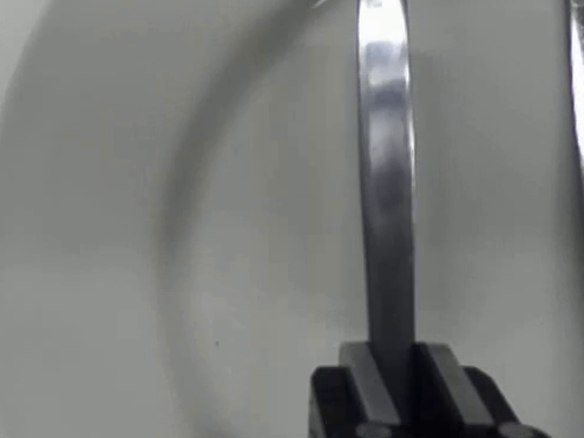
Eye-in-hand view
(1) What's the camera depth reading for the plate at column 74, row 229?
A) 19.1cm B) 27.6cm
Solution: A
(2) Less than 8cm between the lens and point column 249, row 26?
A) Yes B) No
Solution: B
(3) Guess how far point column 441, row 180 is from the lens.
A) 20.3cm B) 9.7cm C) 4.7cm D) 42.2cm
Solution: A
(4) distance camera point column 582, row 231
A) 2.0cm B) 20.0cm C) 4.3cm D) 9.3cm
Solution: B
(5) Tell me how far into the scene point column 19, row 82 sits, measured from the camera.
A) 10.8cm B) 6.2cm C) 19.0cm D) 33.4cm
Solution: C
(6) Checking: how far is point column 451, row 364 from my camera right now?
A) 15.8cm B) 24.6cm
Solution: A
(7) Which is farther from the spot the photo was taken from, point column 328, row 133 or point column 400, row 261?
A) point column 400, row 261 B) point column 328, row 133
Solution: B
